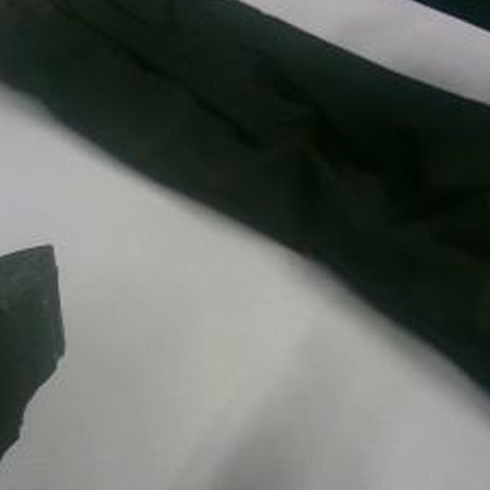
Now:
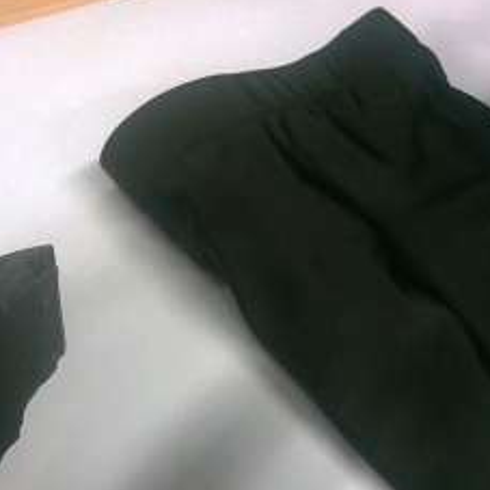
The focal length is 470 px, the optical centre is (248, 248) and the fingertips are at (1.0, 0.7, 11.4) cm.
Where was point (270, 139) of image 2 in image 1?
[52, 2]
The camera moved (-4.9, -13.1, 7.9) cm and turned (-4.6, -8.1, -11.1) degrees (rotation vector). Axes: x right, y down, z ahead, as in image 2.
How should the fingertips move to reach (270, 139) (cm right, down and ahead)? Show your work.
In image 1: (52, 2)
Lens distortion: small
Corrected for the turn = (52, 2) rotated by (4.6, 8.1, 11.1) degrees = (172, -64)
Parallax in y = -64 − 139 = -203 px
Pixels from centre = -64 − 248 = -312 px
Depth = (focal length × move down − pixels from centre × move ahead) ÷ parallax = (470 × (-13.1) − (-312) × 7.9) ÷ (-203) = (-6157 − (-2464.8)) ÷ (-203) = -3692.2 ÷ (-203) = 18.2 cm
Right of the camera = (x − centre x) × depth ÷ focal length = (270 − 248) × 18.2 ÷ 470 = 0.9 cm
Down from the camera = (y − centre y) × depth ÷ focal length = (139 − 248) × 18.2 ÷ 470 = -4.2 cm
From the fingertips = (right, down, depth) − fingertips = (0.9, -4.2, 18.2) − (1.0, 0.7, 11.4) = (-0.1, -4.9, 6.8) cm
Between the fingers? no
